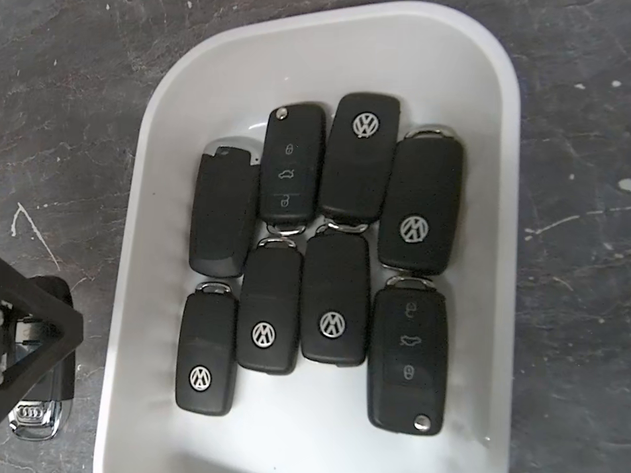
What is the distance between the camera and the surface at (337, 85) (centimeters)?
Roughly 24.9 cm
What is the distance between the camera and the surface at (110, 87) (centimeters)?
Roughly 31.2 cm
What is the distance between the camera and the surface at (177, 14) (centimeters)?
Roughly 31.5 cm
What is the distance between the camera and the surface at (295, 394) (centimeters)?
Roughly 23.9 cm
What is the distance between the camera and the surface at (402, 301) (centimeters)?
Roughly 22.8 cm
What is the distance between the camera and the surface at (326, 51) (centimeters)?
Roughly 22.7 cm
